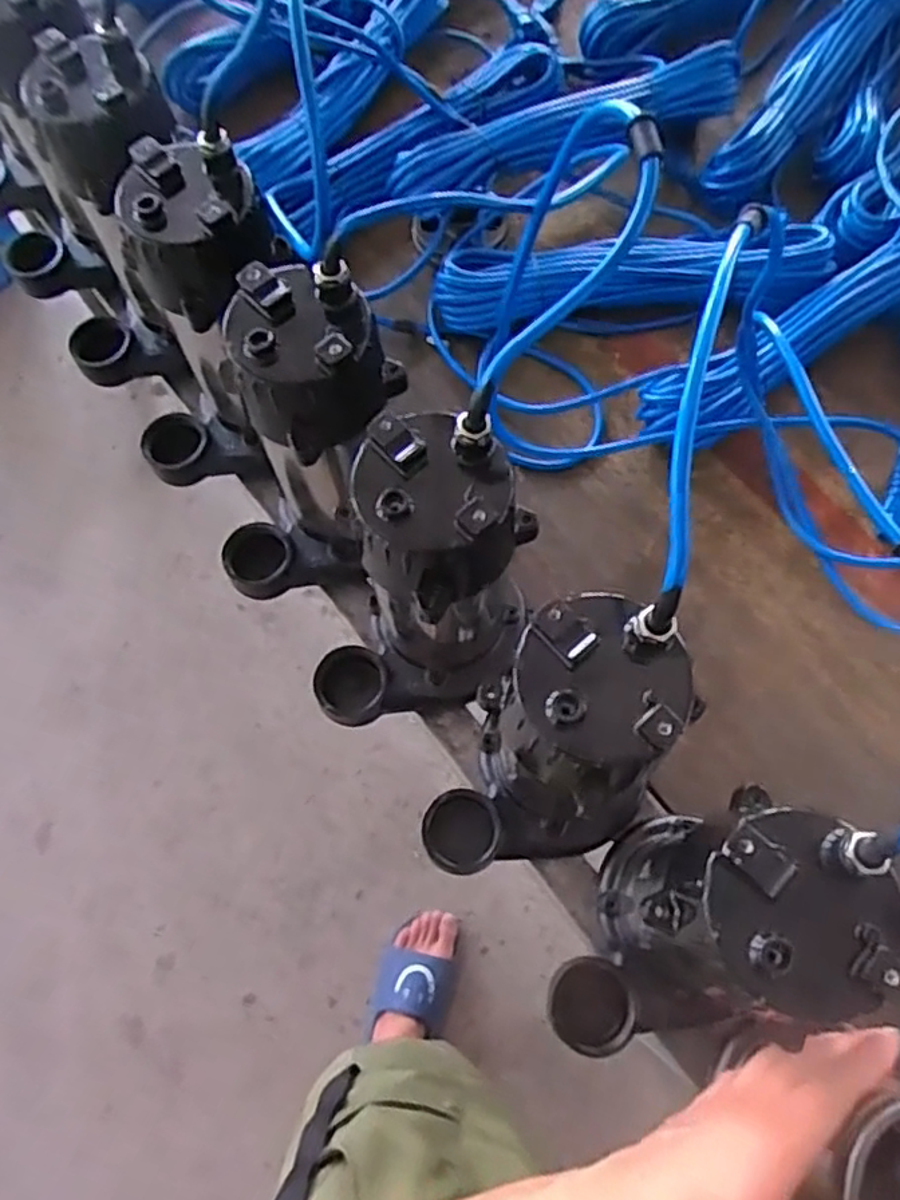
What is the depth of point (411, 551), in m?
0.445
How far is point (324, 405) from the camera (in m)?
0.481
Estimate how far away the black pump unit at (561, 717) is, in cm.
46.5
